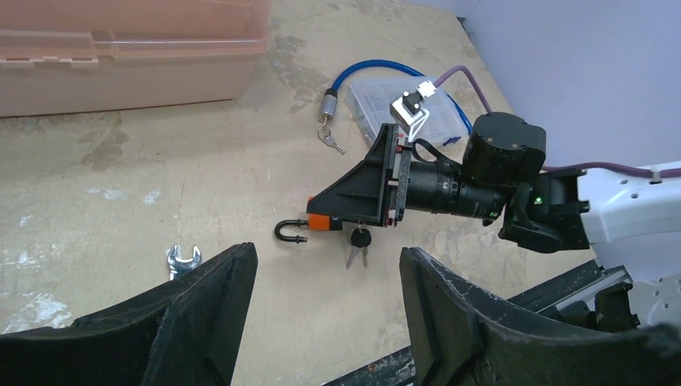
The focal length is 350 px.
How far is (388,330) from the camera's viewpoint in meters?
0.43

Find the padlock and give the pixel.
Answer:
[329, 223]

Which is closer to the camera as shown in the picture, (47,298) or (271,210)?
(47,298)

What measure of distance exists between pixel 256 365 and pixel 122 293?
150 millimetres

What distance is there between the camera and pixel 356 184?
0.36 meters

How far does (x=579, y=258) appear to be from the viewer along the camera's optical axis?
0.68 metres

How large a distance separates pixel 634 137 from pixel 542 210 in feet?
1.67

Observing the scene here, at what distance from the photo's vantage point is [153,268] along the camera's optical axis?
35.3 cm

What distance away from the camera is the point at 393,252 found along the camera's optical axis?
0.49 metres

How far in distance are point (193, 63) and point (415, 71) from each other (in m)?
0.46

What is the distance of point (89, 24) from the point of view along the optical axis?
294mm

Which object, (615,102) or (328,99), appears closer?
(328,99)

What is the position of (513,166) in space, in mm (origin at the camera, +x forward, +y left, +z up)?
(324, -158, 27)

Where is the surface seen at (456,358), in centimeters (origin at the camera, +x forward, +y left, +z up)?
(7.8, -2.5, -3.7)

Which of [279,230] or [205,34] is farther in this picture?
[279,230]

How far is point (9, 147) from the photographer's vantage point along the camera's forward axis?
0.34m

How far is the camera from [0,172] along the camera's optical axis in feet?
1.09

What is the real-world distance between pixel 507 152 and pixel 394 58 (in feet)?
1.55
